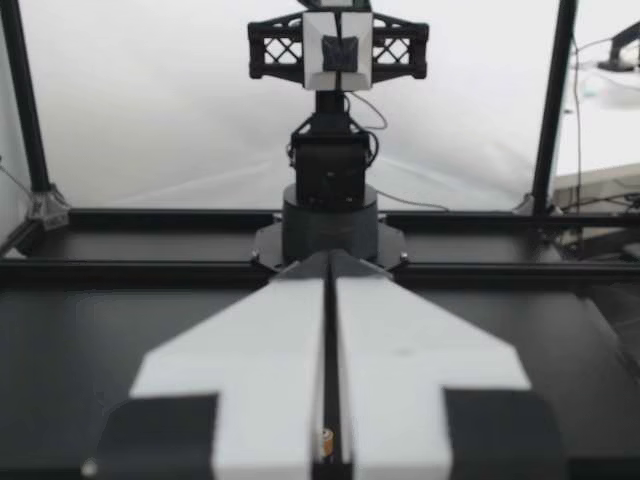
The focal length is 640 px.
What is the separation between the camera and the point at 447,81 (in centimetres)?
85.3

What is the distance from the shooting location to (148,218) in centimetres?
87.2

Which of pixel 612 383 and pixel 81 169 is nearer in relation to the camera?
pixel 612 383

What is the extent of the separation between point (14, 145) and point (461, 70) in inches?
23.48

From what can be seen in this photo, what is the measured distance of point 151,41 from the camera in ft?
2.684

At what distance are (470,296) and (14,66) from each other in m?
0.633

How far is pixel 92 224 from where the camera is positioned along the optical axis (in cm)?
87.6

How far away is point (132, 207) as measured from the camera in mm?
908

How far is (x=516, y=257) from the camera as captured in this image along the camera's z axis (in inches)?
31.21

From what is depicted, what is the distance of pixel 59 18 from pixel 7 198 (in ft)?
0.785

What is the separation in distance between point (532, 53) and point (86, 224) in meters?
0.643

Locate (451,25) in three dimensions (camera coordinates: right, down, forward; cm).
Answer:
(14.3, -27.2, 82.0)

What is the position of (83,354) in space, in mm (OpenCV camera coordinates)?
(-251, 116, 624)

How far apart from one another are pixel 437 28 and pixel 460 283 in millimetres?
334

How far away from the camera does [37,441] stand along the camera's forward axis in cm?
52.4

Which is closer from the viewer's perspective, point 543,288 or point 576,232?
point 543,288

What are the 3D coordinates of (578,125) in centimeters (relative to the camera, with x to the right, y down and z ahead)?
(42.6, -19.9, 114.0)

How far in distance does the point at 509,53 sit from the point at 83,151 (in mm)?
591

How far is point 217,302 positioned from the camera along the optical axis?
704 mm

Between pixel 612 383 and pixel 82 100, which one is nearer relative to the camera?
pixel 612 383

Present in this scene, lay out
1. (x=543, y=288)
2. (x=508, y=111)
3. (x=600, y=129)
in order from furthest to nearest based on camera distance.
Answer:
(x=600, y=129), (x=508, y=111), (x=543, y=288)

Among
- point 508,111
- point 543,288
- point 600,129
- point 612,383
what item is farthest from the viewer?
point 600,129

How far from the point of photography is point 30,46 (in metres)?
0.814
